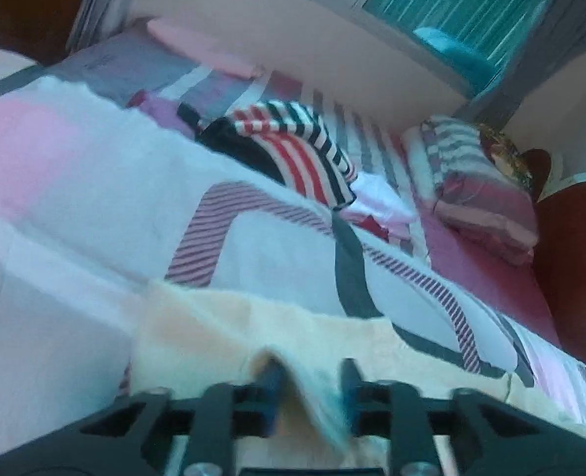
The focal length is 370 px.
Query: Depth to point <498, 293>, please.
Result: approx. 104.6cm
Query: Depth to point <528, 60>, please.
Result: approx. 135.1cm
Query: Depth to point <42, 45>, please.
Result: approx. 127.8cm
